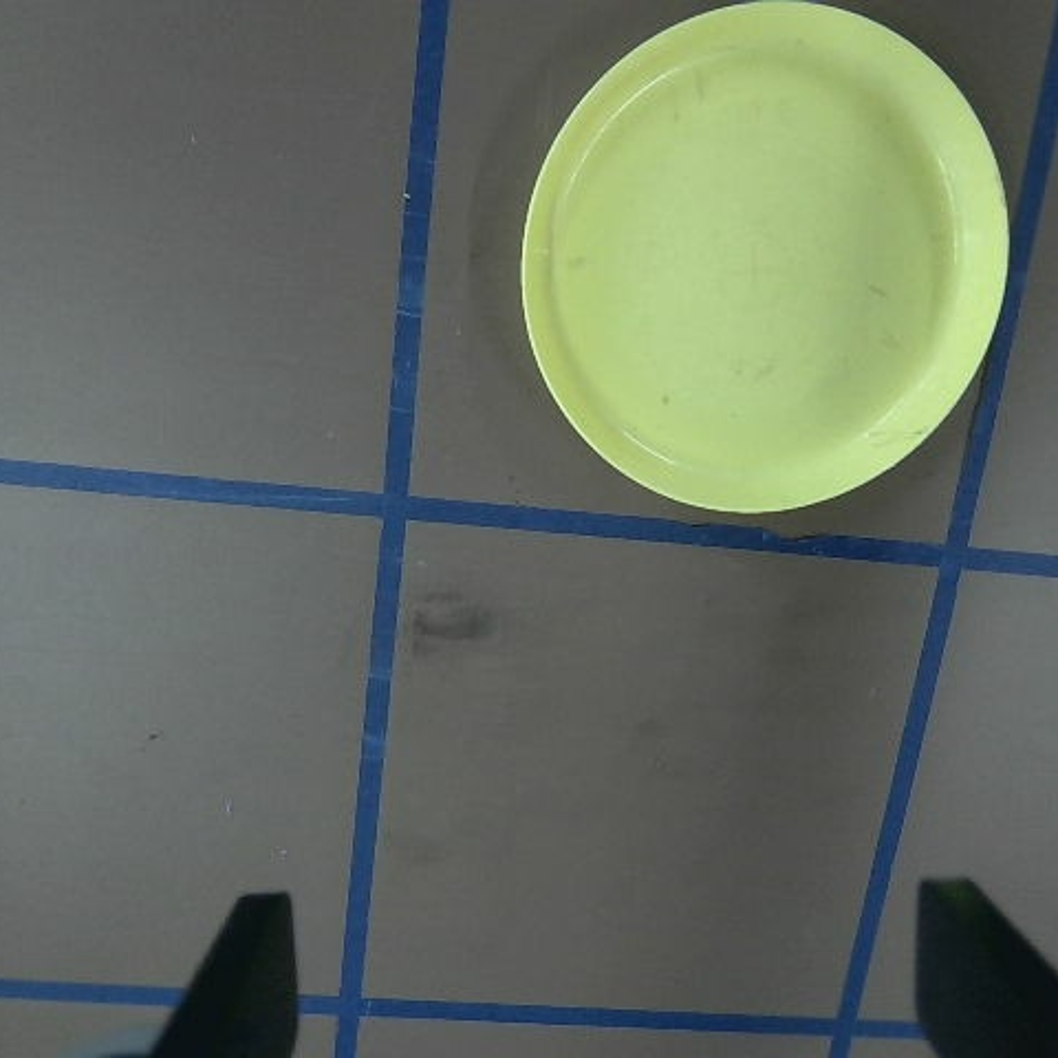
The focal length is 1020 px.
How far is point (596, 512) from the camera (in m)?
0.419
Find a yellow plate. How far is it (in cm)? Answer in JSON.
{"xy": [763, 254], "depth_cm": 39.4}
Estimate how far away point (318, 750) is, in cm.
43.7
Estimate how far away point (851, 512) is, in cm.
42.7
